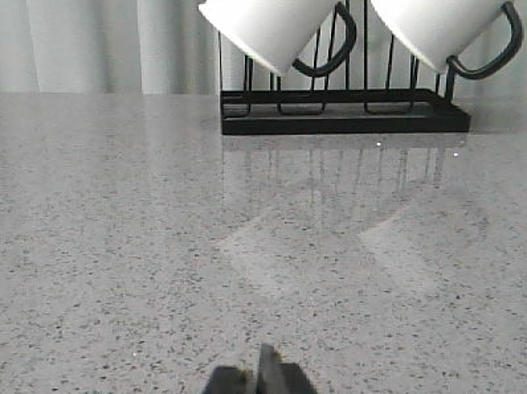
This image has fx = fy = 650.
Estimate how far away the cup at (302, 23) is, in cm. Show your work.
Real size ≈ 12.3 cm
Opposite edges: (211, 23), (354, 23)
Size in the image = 354 - 211 = 143 px
Depth = focal length * real size / size in the image = 650 * 12.3 / 143 = 55.9 cm
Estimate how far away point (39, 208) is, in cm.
42.2
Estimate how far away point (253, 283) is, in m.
0.33
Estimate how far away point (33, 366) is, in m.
0.26
